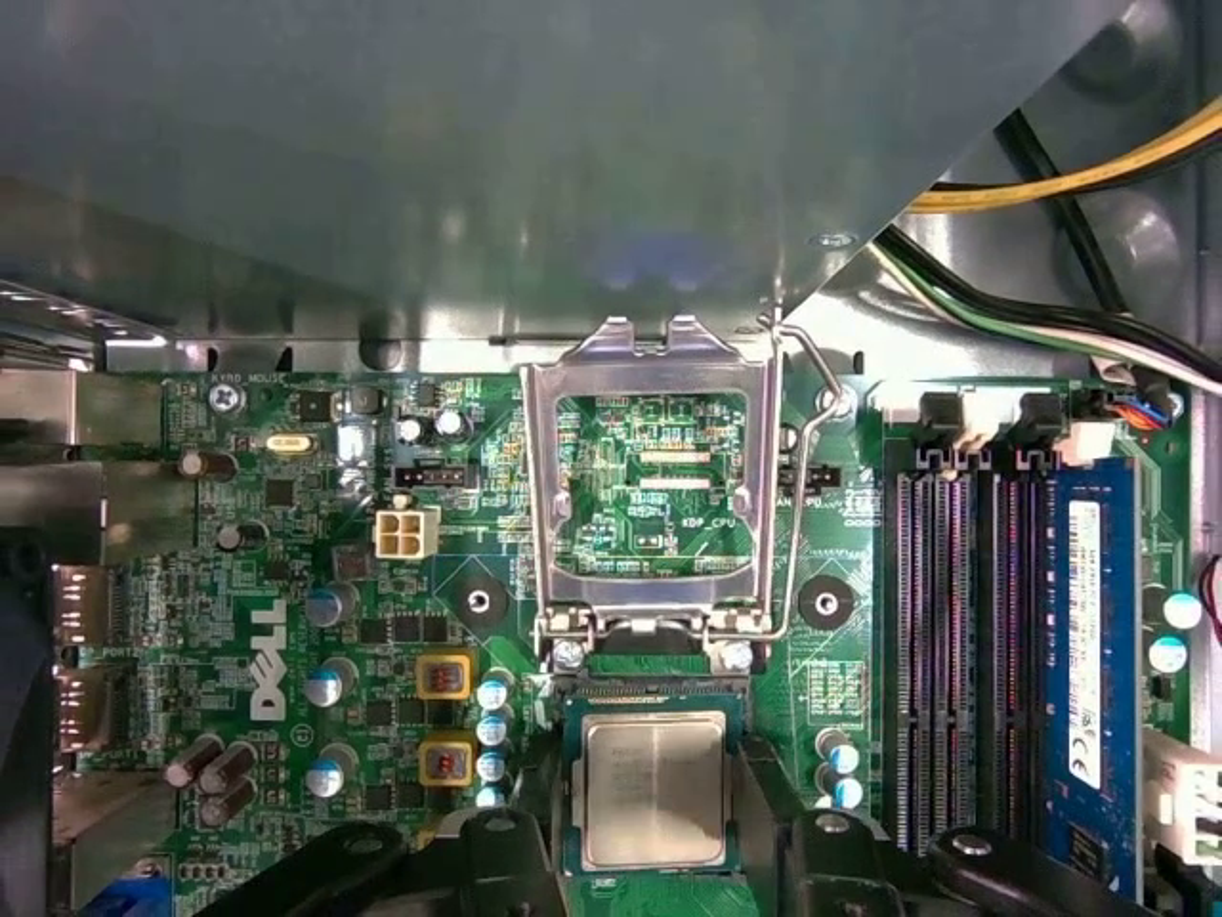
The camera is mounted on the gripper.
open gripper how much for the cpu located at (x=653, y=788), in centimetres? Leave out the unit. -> 2.8
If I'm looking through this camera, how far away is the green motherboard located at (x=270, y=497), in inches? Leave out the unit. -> 6.5
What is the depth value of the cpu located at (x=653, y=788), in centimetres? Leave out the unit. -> 15.5
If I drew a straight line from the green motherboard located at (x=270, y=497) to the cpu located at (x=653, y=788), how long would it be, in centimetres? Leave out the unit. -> 10.3
